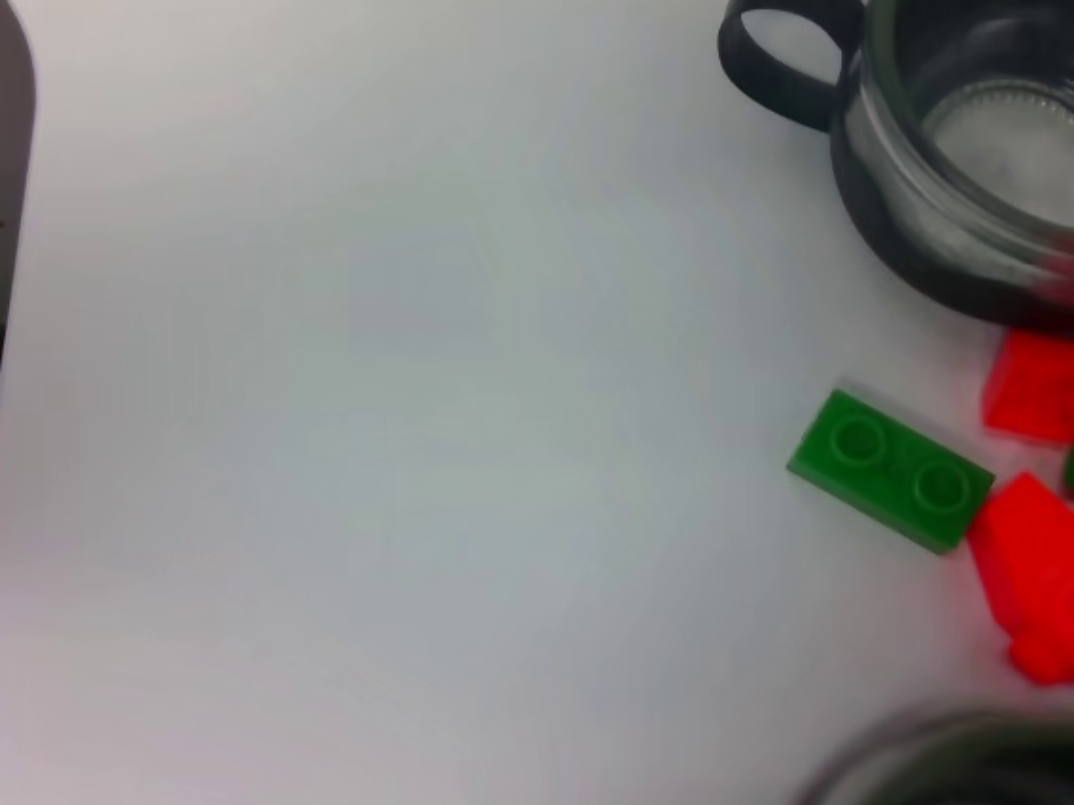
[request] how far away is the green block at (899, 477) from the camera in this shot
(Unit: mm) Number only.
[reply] 206
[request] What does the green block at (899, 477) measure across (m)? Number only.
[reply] 0.017
